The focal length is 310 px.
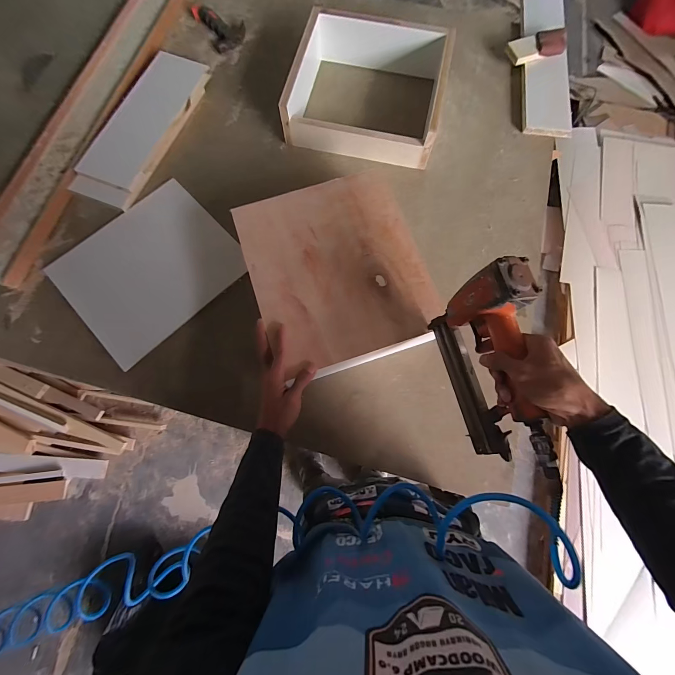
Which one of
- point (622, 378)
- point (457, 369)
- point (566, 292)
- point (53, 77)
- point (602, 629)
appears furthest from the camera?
point (566, 292)

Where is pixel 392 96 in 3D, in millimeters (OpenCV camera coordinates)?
(140, -619, 802)

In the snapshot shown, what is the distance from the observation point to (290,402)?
0.485 metres

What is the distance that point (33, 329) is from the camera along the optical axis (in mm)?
620

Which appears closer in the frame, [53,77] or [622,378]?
[53,77]

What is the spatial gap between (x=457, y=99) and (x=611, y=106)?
5.109 feet

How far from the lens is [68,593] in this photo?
23.44 inches

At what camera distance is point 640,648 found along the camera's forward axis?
990 millimetres

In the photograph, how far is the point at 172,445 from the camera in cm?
132.8

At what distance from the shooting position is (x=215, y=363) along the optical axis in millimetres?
625

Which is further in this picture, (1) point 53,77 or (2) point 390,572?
(1) point 53,77

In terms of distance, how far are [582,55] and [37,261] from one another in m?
2.860

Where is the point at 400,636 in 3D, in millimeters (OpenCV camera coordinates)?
(52, 245, 256)

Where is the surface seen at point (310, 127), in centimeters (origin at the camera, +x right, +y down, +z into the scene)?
(-5.8, -45.4, 67.6)

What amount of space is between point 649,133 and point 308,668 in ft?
8.177

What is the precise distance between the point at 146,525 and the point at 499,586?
1.337m

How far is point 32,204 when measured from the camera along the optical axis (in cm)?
65.8

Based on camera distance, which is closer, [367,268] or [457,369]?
[457,369]

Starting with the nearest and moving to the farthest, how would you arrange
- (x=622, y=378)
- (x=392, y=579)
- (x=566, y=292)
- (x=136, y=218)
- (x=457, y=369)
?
1. (x=392, y=579)
2. (x=457, y=369)
3. (x=136, y=218)
4. (x=622, y=378)
5. (x=566, y=292)

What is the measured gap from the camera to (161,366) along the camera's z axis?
0.610 metres

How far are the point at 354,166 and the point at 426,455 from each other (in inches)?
25.97

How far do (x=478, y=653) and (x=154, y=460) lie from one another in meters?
1.410

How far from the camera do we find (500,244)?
0.675m
